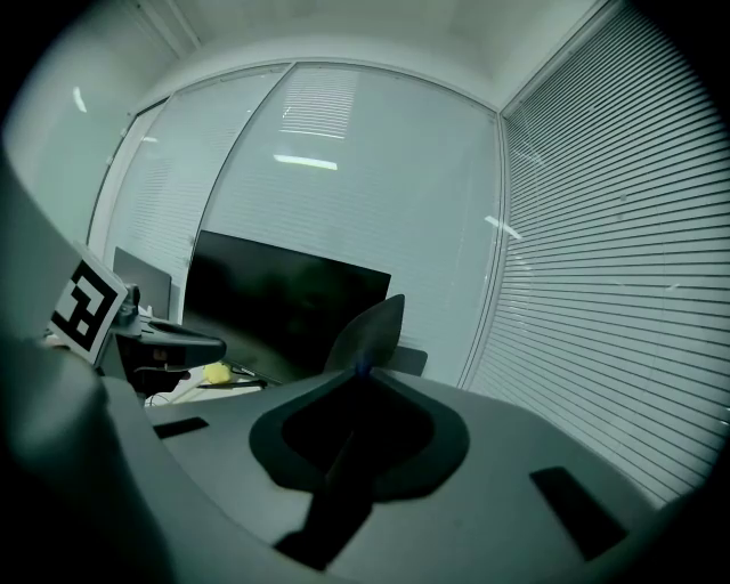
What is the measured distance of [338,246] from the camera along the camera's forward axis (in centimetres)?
57.7

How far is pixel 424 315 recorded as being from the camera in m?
0.599

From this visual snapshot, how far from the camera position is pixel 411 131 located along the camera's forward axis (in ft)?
1.874

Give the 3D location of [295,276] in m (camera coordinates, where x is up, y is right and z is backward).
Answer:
(0.030, -0.169, -0.390)

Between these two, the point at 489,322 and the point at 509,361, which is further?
the point at 489,322

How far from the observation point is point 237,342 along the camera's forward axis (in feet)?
1.265

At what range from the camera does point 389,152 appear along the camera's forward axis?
0.571m

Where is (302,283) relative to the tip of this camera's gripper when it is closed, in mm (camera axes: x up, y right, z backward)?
(67, -144, -283)

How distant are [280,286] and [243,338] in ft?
0.580

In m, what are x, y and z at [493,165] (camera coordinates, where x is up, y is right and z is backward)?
(0.578, 0.591, -0.593)

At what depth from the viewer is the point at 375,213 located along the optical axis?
1.897 feet

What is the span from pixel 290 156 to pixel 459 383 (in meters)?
1.156

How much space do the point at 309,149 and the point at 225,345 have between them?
73.9 centimetres

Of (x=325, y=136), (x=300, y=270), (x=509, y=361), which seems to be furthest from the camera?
(x=325, y=136)

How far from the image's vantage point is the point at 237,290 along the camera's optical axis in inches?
15.26

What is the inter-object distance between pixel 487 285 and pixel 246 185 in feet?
3.453

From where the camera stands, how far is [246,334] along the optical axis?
0.386m

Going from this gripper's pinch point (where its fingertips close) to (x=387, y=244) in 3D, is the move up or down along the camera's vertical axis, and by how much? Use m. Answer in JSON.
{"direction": "up", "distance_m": 0.209}

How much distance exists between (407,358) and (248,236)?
73.1cm

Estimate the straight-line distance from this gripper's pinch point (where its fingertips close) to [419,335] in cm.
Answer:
54.4

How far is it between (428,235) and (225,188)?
0.862 meters

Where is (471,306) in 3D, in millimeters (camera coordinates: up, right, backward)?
(-66, 405, -605)

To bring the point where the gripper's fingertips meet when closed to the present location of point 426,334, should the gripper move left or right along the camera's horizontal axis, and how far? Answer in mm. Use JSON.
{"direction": "right", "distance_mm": 223}

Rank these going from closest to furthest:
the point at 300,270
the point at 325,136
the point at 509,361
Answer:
the point at 300,270, the point at 509,361, the point at 325,136

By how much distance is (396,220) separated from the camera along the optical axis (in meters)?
0.582

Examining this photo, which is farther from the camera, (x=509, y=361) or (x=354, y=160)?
(x=354, y=160)

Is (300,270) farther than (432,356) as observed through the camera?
No
